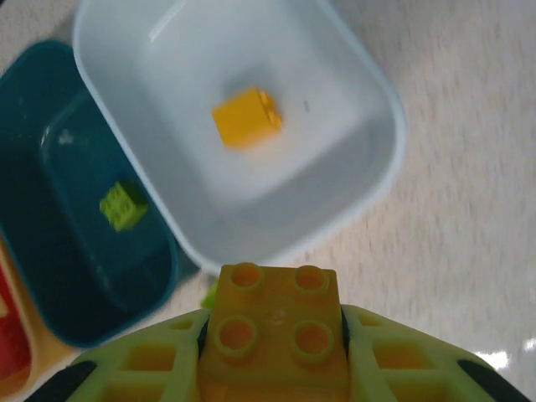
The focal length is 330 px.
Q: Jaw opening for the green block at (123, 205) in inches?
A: 1.6 inches
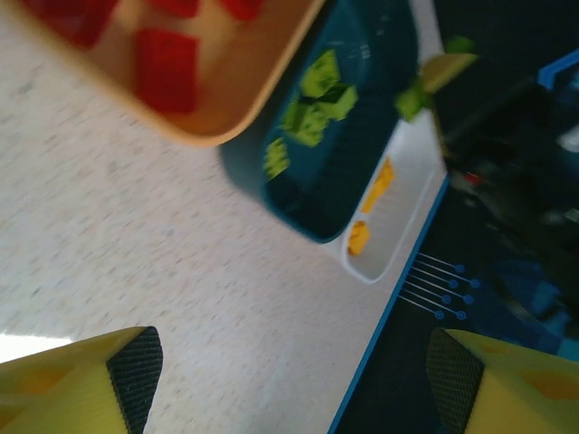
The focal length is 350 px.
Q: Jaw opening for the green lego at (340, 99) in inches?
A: 1.1 inches
